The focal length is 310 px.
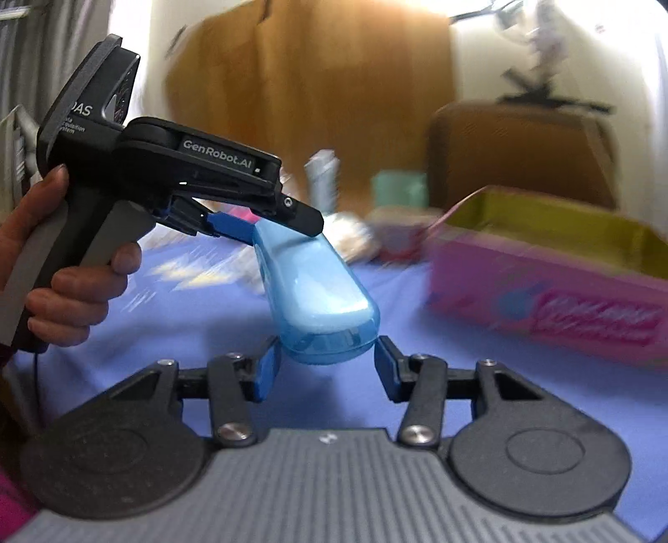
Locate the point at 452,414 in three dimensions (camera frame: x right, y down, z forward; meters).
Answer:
(0.072, 0.083, 0.150)

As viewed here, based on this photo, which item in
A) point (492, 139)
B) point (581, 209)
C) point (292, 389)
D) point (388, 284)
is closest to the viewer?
point (292, 389)

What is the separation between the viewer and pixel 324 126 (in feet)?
1.96

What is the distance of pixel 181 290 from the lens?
12.43 inches

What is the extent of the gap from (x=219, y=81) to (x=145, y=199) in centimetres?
69.6

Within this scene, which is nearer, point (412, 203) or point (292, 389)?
point (292, 389)

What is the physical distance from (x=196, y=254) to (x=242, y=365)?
0.38 m

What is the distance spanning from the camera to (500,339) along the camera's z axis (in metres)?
0.21

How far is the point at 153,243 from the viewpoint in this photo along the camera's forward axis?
0.44 meters

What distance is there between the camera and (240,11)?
54.7 cm

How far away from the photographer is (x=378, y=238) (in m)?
0.37

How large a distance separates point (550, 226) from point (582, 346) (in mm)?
313

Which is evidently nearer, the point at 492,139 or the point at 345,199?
the point at 492,139

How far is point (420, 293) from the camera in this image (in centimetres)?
28.3

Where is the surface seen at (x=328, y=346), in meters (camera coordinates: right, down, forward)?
(0.001, 0.032, 0.121)

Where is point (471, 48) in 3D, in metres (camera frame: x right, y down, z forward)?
(0.265, -0.396, 0.412)

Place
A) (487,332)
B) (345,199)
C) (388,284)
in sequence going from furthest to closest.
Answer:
(345,199), (388,284), (487,332)

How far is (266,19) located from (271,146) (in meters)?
0.32

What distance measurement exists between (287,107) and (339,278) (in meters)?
0.60

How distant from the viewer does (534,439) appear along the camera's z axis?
0.04 meters

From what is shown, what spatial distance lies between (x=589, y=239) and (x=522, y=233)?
0.13m

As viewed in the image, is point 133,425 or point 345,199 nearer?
point 133,425

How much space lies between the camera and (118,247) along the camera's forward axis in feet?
0.45
